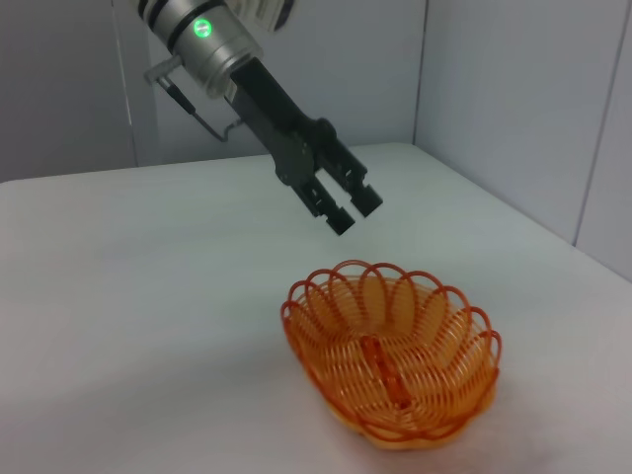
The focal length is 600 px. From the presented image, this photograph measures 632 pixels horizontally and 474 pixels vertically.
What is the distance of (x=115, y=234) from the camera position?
2.110ft

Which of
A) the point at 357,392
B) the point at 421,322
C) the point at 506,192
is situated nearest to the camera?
the point at 357,392

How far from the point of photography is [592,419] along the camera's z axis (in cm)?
39.5

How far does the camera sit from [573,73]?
23.41 inches

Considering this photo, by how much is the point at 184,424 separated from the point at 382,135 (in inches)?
25.77

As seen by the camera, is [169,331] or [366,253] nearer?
[169,331]

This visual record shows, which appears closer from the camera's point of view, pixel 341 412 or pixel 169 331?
pixel 341 412

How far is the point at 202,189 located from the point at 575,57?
1.481 feet

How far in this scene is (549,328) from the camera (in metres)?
0.489

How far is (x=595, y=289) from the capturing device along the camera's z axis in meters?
0.545

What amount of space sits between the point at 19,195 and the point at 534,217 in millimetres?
617

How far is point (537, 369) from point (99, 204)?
0.524 metres

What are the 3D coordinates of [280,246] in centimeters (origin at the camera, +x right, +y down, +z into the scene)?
(-4.3, 0.8, 62.0)

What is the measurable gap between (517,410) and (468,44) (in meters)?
0.522

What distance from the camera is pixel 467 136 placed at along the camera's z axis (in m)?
0.802

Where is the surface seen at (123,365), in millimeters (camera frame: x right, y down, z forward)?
(-146, 93, 442)

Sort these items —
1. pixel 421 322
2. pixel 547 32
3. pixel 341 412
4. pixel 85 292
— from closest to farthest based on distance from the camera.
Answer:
pixel 341 412 → pixel 421 322 → pixel 85 292 → pixel 547 32

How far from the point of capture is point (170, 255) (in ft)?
1.972

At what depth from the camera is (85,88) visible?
117.7cm

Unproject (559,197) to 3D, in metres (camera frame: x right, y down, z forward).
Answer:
(0.250, -0.043, 0.637)

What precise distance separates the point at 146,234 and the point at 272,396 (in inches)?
11.81

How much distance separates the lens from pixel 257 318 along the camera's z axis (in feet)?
1.635

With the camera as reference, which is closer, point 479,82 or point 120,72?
point 479,82
